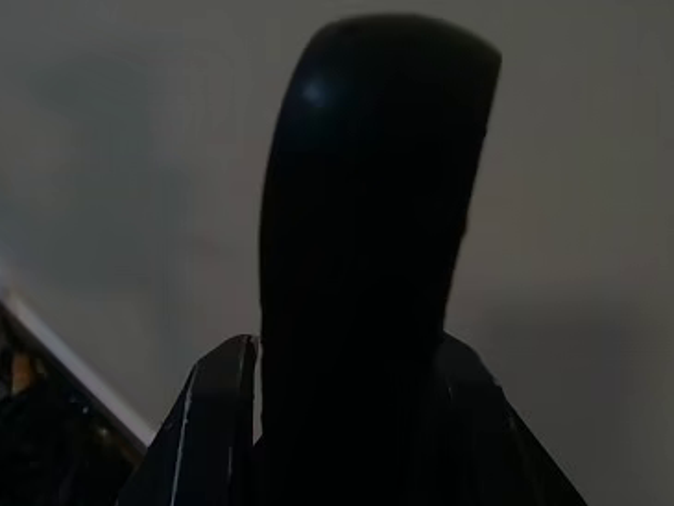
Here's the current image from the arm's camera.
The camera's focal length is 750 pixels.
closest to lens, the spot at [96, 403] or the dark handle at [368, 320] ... the dark handle at [368, 320]
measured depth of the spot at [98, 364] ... 0.737 metres
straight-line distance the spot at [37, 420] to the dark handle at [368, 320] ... 0.736 metres
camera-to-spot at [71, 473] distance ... 0.700 metres
